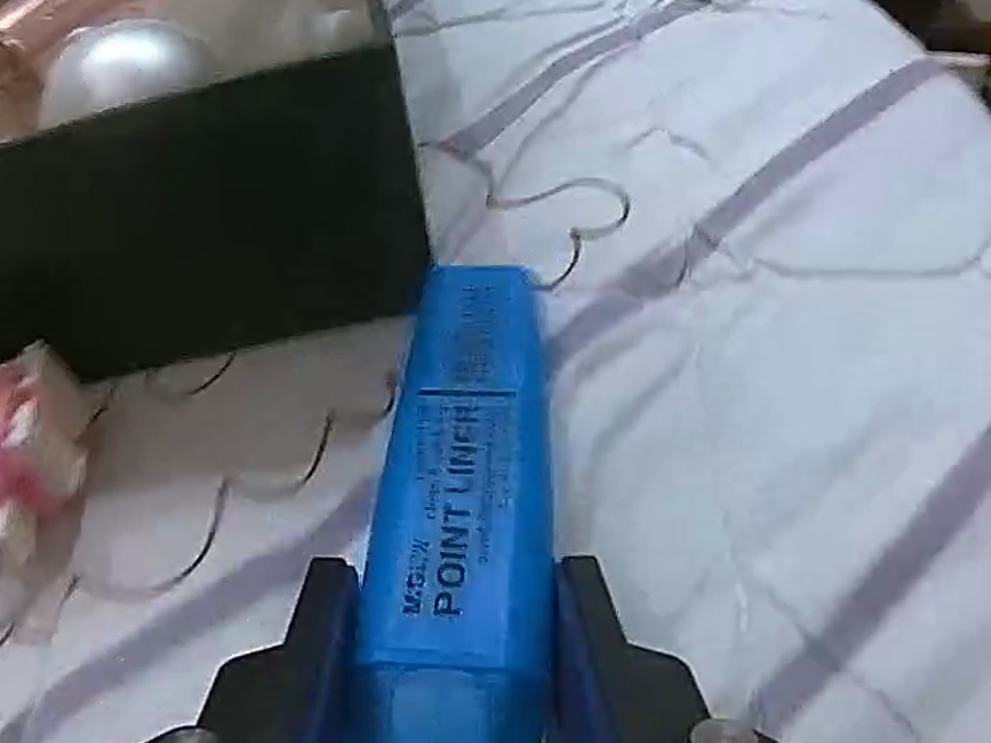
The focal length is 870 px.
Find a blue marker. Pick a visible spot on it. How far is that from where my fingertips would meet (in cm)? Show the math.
Where the fingertips would meet: at (452, 611), depth: about 12.9 cm
Blue marker: at (458, 590), depth: about 10.3 cm
Forward = object depth - fingertip depth = 10.3 - 12.9 = -2.6 cm
Right of the fingertips: about 0.1 cm
Down from the fingertips: about -1.0 cm
Total distance = sqrt(forward^2 + right^2 + down^2) = sqrt((-2.6)^2 + 0.1^2 + (-1.0)^2) = 2.8 cm
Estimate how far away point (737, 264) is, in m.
0.155
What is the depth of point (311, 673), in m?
0.088
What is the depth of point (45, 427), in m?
0.131
